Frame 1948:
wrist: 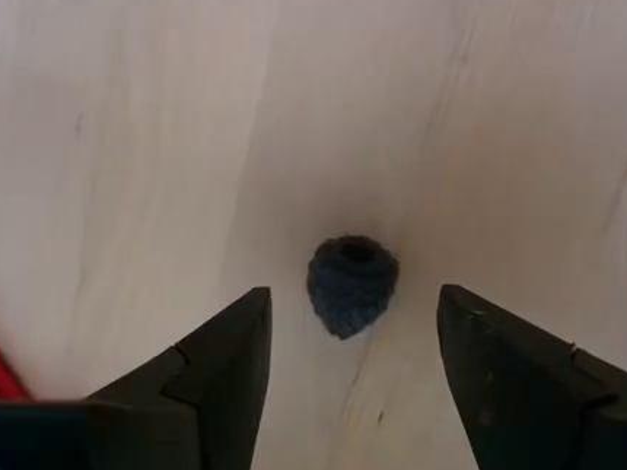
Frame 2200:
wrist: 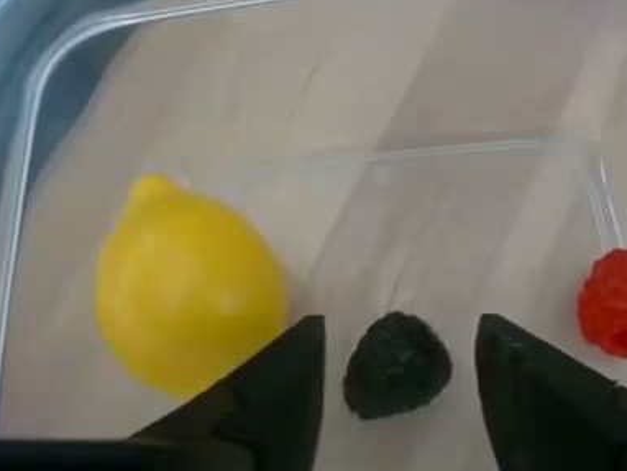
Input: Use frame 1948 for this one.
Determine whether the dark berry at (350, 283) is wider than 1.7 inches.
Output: no
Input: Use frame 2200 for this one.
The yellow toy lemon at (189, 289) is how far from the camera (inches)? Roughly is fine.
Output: 4 inches
